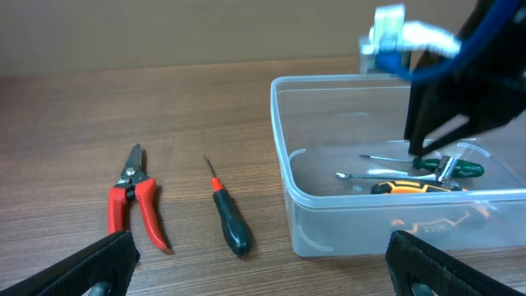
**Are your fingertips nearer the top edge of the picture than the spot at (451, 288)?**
Yes.

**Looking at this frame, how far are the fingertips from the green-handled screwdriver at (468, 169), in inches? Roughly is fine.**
13 inches.

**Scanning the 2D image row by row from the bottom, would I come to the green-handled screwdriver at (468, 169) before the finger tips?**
No.

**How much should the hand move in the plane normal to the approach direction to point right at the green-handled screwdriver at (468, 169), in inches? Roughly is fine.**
Right 10 inches and down 3 inches.

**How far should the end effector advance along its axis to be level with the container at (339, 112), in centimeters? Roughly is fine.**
25 centimeters.

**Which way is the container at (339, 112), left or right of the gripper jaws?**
Right.

